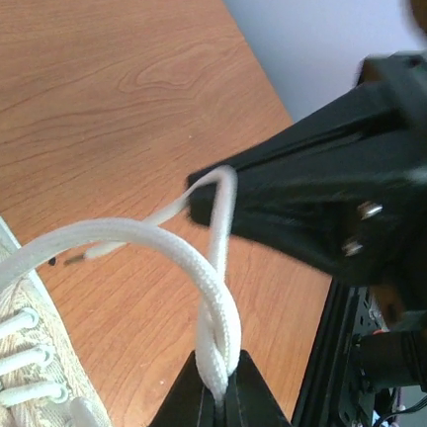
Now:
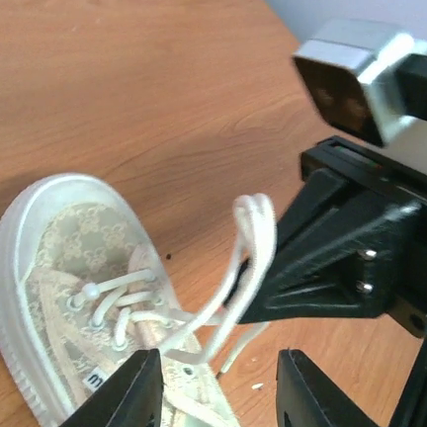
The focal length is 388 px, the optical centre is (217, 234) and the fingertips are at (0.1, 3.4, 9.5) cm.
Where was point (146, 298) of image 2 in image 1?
[26, 361]
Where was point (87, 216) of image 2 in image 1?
out of view
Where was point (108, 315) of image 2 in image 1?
out of view
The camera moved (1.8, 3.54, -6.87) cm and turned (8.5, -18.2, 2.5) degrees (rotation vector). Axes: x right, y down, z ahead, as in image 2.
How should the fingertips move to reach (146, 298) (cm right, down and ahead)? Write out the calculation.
Same point in image 1: (26, 361)
Lens distortion: small
Corrected for the turn = (26, 361) rotated by (-8.5, 18.2, -2.5) degrees = (162, 418)
Shift in y = 418 - 298 = 120 px
Pixels from centre = 418 - 234 = 184 px
Depth = (focal length * move down - pixels from centre * move ahead) / shift = (388 * 3.54 - 184 * (-6.87)) / 120 = (1373.52 - (-1264.08)) / 120 = 2637.6 / 120 = 22.0 cm
Right of the camera = (x - centre x) * depth / focal length = (146 - 217) * 22.0 / 388 = -4.0 cm
Down from the camera = (y - centre y) * depth / focal length = (298 - 234) * 22.0 / 388 = 3.6 cm
Offset = (right, down, depth) - fingertips = (-4.0, 3.6, 22.0) - (0.1, 3.4, 9.5) = (-4.1, 0.2, 12.5) cm
Is that point where the fingertips would close? no
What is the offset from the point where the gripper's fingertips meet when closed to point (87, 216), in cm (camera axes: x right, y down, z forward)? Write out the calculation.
Same point in image 1: out of view, so can't triangulate
Depth ≈ 23.2 cm
Right of the camera = (x - centre x) * depth / focal length = (87 - 217) * 23.2 / 388 = -7.8 cm
Down from the camera = (y - centre y) * depth / focal length = (216 - 234) * 23.2 / 388 = -1.1 cm
Offset = (right, down, depth) - fingertips = (-7.8, -1.1, 23.2) - (0.1, 3.4, 9.5) = (-7.9, -4.5, 13.7) cm
Is that point where the fingertips would close? no
